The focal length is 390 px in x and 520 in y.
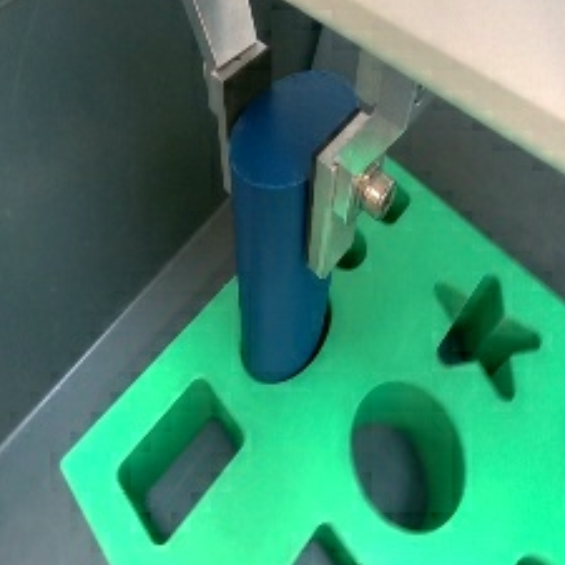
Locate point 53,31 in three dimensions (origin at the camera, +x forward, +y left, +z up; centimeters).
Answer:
(17.5, 10.5, 8.7)

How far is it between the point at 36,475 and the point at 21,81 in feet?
0.524

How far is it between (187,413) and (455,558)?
13.4cm

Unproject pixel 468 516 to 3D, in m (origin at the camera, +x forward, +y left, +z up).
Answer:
(0.175, -0.082, -0.078)

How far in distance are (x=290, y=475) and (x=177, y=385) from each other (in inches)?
2.53

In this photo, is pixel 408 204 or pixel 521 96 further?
pixel 408 204

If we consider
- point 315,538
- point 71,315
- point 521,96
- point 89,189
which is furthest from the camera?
point 71,315

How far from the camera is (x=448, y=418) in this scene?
19.5 centimetres

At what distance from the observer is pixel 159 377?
0.194 m

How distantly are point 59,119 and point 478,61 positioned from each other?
0.192 meters

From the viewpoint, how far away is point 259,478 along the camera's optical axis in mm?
177

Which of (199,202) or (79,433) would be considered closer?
(79,433)

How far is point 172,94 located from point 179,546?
0.185 metres

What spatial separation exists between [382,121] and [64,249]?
190 millimetres

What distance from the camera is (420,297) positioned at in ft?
0.722

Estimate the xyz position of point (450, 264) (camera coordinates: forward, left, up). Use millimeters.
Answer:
(230, -97, 8)

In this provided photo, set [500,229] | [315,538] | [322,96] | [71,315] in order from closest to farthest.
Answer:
[322,96] → [315,538] → [71,315] → [500,229]

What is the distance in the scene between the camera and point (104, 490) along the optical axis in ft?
0.560

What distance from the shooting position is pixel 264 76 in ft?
0.436

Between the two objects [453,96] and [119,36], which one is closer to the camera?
[453,96]

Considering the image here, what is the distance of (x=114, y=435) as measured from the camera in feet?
0.595

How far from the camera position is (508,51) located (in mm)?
64

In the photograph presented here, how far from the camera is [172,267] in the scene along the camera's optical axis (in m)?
0.276
